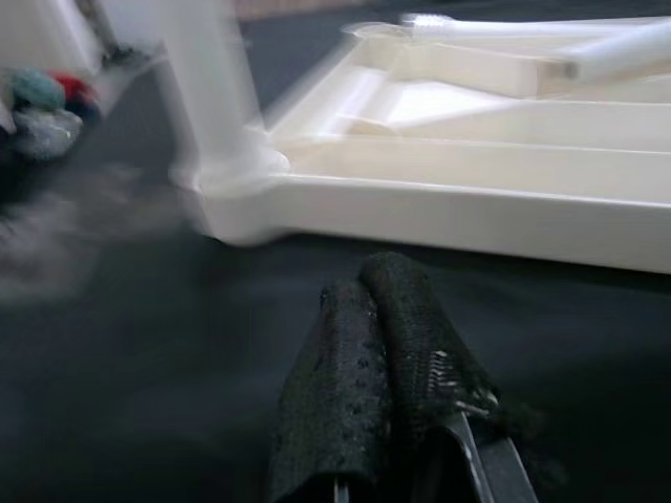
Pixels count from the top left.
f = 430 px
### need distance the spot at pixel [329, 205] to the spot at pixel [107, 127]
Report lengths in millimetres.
My estimate is 347 mm.

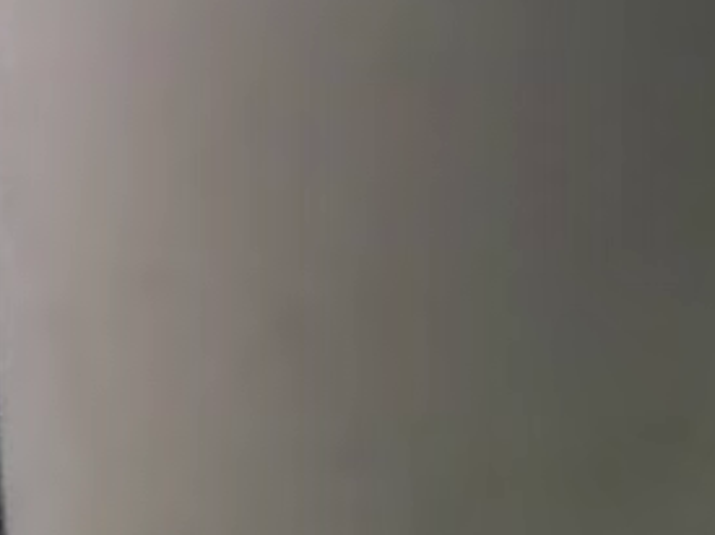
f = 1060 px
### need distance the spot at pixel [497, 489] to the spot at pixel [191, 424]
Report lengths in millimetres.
My estimate is 13 mm.

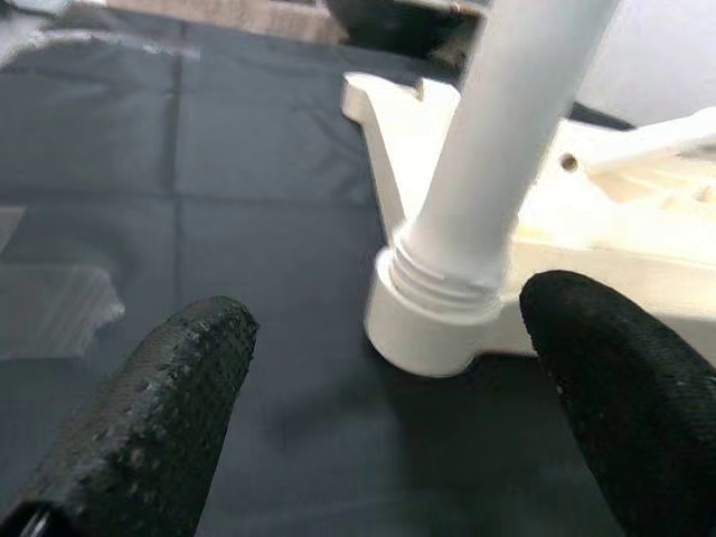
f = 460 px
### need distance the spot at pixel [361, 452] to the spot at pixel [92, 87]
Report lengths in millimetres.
My estimate is 352 mm.

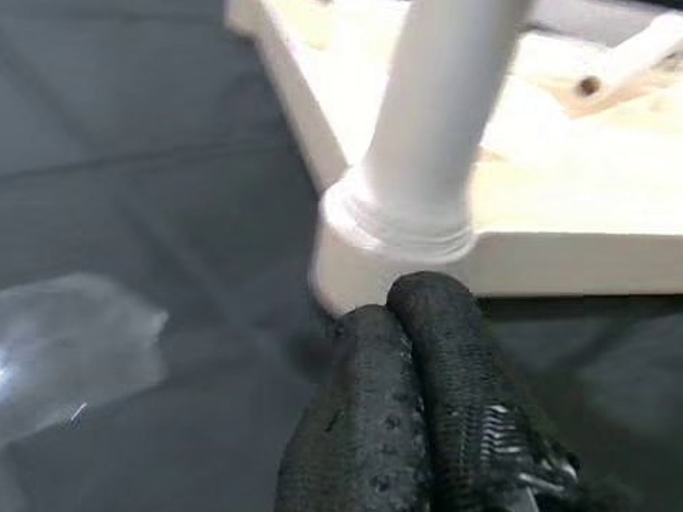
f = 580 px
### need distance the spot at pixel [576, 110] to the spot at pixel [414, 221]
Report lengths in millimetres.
My estimate is 257 mm.

